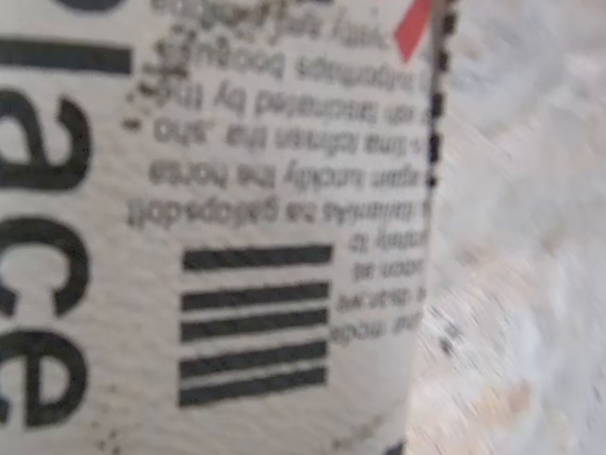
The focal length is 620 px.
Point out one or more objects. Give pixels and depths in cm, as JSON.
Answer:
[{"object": "newsprint case", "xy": [147, 213], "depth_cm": 5.2}]

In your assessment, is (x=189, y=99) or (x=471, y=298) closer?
(x=189, y=99)

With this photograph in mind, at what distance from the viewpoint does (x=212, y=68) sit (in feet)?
0.178

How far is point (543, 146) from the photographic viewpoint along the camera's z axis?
0.265 metres

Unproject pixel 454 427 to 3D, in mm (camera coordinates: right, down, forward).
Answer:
(51, 68, 246)

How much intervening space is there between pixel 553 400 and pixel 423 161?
0.229 metres

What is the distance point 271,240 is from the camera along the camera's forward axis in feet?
0.194

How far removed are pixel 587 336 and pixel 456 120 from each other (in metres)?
0.107

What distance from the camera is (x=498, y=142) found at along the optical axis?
25.1cm

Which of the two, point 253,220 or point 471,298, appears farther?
point 471,298

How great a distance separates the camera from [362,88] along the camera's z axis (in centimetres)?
6.5

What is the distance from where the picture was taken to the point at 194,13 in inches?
2.09

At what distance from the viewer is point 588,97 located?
278 millimetres

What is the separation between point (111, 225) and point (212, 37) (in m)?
0.018

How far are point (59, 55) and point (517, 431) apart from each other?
0.830 ft

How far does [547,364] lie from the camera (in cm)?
27.3

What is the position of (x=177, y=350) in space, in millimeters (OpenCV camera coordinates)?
(-12, 10, 54)
